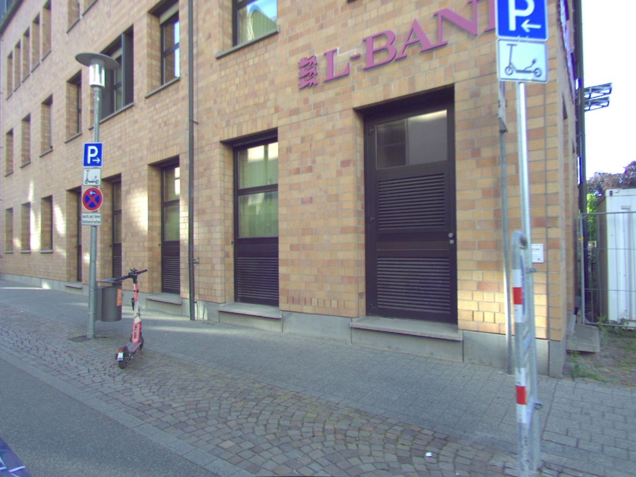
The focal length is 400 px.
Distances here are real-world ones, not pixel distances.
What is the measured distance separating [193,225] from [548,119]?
6.33 meters

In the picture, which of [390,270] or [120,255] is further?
[120,255]

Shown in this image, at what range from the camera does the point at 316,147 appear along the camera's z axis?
6.41 m

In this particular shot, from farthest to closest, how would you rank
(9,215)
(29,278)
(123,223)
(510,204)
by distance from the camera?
(9,215) > (29,278) > (123,223) > (510,204)

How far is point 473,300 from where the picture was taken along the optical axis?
16.5 feet

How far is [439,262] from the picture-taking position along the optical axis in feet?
18.6

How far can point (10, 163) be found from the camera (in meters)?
19.5

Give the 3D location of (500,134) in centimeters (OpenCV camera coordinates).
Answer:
(222, -123, 494)

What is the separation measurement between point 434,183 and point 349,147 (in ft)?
4.48

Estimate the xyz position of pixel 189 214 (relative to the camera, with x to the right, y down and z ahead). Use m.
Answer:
(-2.76, -0.51, 8.38)

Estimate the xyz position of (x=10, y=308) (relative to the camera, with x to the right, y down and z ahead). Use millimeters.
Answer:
(-8598, 1905, 10700)

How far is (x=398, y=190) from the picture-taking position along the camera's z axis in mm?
6027

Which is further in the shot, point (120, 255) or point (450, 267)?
point (120, 255)

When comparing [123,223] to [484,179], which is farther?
[123,223]

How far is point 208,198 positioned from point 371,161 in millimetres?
3492

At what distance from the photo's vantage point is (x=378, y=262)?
20.3 ft

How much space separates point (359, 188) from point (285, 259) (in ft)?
5.70

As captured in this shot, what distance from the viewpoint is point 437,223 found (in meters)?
5.68

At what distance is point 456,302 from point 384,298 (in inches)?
40.1

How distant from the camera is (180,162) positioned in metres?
8.63

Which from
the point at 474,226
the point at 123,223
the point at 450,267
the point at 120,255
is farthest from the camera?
the point at 120,255

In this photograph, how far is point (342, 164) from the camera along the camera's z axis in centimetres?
612

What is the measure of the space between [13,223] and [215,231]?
16.2 m
